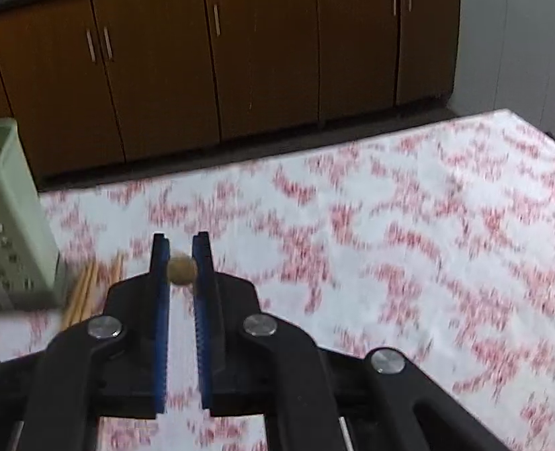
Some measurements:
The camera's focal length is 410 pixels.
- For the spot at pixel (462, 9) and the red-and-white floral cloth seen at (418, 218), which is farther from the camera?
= spot at pixel (462, 9)
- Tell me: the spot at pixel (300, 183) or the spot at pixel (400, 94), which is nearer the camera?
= spot at pixel (300, 183)
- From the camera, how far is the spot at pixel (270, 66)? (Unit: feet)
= 4.8
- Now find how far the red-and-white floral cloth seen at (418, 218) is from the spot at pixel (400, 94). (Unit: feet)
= 5.0
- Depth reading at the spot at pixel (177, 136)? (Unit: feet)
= 5.0
